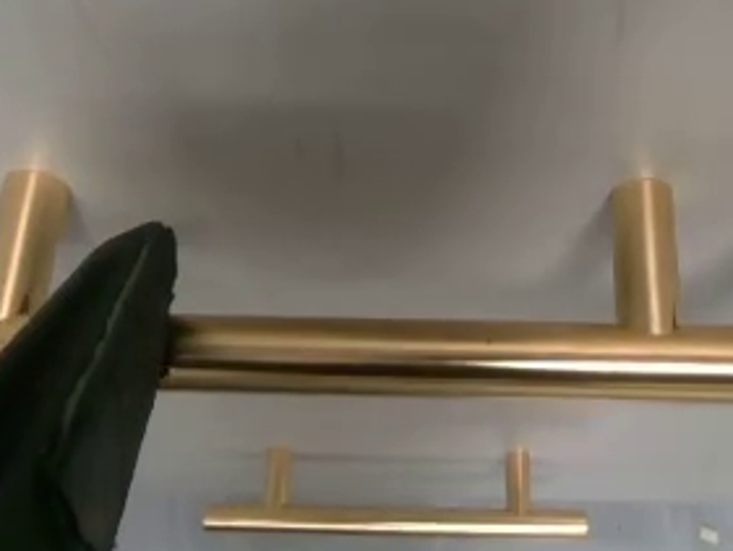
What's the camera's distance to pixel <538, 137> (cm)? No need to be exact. about 13 cm
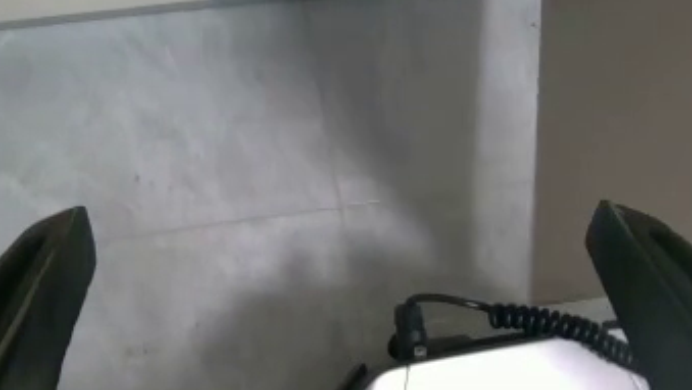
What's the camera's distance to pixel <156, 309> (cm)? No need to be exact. about 74 cm
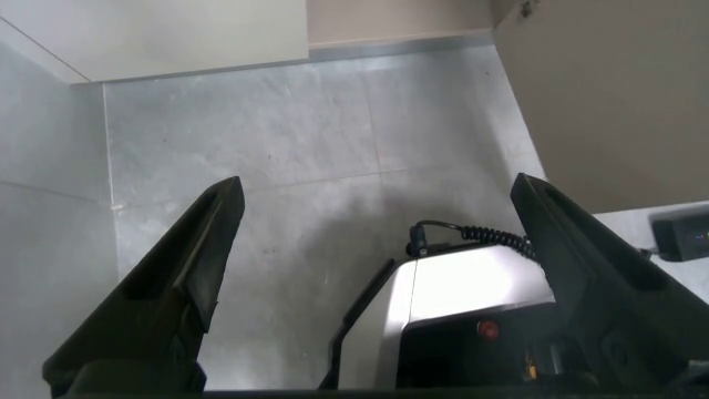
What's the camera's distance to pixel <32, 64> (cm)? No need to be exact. about 57 cm
